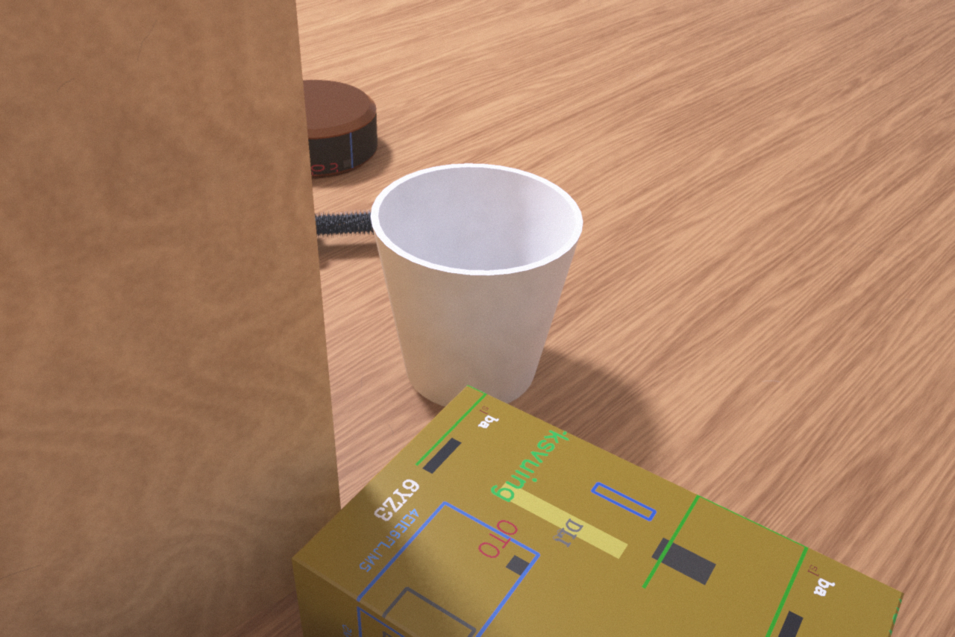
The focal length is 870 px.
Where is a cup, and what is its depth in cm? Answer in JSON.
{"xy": [473, 306], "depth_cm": 35.0}
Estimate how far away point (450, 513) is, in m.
0.28
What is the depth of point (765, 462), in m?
0.38
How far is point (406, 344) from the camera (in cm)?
38.9
